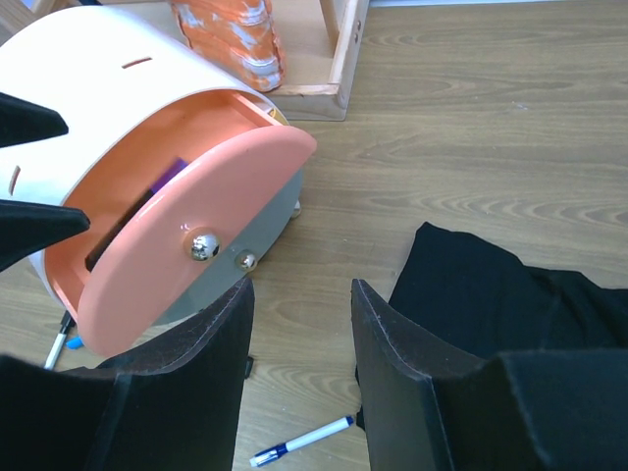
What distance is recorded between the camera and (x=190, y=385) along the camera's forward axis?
3.05 inches

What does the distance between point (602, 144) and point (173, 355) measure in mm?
498

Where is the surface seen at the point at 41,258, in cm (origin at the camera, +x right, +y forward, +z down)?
(-18.5, 25.6, 1.4)

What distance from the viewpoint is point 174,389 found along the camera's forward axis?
6.9 centimetres

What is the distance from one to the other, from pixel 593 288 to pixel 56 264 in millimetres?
446

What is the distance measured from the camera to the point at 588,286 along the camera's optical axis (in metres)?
0.351

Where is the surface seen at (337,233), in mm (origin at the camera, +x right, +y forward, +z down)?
(24, 452, -5)

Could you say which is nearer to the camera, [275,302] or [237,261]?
[237,261]

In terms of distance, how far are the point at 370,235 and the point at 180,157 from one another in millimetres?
230

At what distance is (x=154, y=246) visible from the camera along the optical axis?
232mm

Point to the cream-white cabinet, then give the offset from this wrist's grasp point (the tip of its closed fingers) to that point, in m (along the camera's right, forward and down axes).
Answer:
(88, 88), offset (-0.145, 0.103, -0.118)

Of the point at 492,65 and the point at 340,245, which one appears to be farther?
the point at 492,65

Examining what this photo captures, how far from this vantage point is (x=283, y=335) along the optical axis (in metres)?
0.428

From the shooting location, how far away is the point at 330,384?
401mm

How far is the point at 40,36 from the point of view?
28.4 cm

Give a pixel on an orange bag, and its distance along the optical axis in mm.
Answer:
(231,39), 424 mm

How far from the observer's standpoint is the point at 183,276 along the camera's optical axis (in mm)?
264

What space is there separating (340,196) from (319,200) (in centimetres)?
2.6

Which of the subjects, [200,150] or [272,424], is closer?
[200,150]
